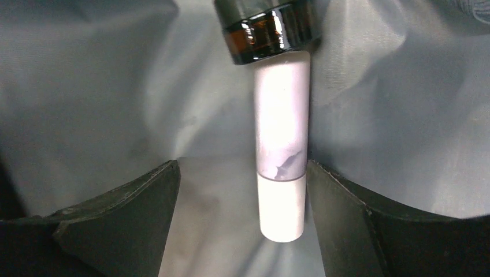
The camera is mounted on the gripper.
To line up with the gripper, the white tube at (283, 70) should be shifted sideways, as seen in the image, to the left.
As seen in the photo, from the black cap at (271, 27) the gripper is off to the left.
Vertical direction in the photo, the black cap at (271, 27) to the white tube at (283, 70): down.
